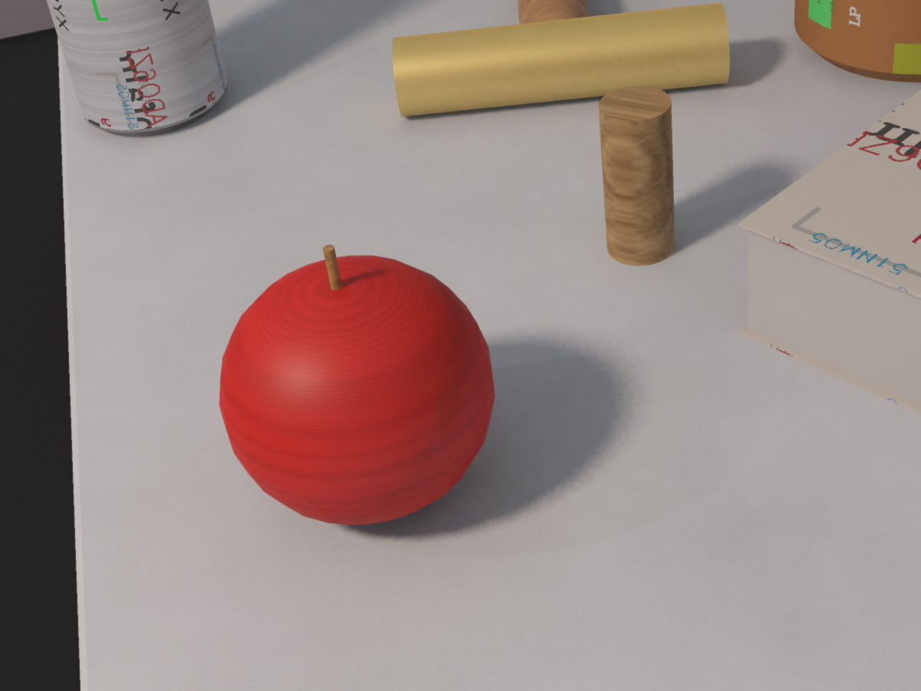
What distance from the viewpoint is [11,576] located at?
5.242 feet

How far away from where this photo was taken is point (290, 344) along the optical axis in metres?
0.29

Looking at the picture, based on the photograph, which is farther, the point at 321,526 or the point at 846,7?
the point at 846,7

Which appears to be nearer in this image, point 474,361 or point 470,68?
point 474,361

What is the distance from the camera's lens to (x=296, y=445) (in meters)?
0.29

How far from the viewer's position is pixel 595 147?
0.45 m

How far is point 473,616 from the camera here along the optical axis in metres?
0.30

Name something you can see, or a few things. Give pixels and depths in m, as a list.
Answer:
- cylinder (638, 174): 0.376 m

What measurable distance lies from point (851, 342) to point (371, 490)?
0.415 feet

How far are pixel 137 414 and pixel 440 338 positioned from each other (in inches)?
4.26

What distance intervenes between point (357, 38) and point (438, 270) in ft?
0.54

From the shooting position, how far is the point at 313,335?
29.2 centimetres

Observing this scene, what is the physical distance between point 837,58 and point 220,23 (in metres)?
0.24

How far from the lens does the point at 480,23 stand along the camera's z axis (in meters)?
0.53

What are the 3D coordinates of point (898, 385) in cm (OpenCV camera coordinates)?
(10.5, 1.0, 33.6)

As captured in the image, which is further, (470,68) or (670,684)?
(470,68)

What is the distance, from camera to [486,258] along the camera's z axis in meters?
0.41

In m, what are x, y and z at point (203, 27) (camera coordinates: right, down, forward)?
(-0.088, -0.110, 0.481)
